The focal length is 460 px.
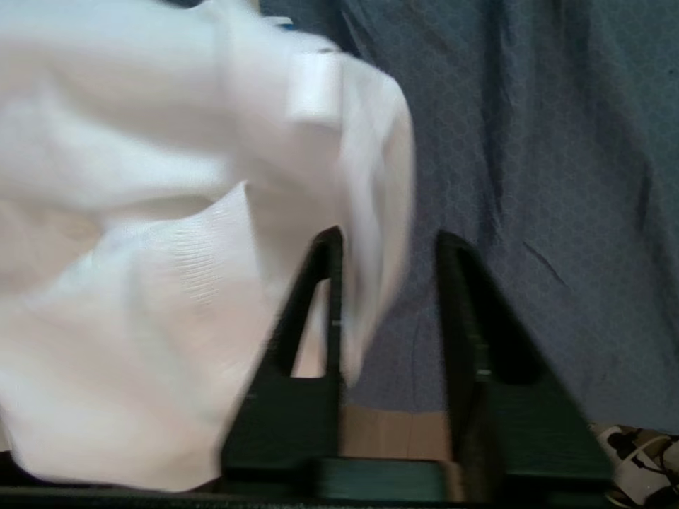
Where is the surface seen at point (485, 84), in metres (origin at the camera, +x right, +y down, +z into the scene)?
(0.075, -0.088, 0.231)

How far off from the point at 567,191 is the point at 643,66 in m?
0.073

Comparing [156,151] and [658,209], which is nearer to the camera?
[156,151]

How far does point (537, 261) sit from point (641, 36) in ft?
0.420

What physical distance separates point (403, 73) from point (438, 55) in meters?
0.020

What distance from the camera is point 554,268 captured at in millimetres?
261

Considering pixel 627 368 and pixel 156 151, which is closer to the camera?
pixel 156 151

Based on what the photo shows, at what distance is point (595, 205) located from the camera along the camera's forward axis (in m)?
0.249

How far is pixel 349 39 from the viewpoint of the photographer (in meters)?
0.227

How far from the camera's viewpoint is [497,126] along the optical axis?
0.235 m

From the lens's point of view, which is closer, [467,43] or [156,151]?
[156,151]

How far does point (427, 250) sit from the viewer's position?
25.5 cm

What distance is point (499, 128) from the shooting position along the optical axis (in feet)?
0.773

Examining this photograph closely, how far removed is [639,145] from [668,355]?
14.2 centimetres

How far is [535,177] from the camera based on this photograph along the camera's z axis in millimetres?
245

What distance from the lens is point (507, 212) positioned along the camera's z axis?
9.80 inches

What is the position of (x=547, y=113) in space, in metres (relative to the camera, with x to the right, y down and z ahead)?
(0.111, -0.075, 0.237)

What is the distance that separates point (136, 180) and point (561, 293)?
0.776 feet

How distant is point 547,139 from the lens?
0.787 ft

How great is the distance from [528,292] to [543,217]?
0.046 meters

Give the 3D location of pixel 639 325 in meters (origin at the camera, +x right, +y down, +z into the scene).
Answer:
(0.188, 0.045, 0.275)
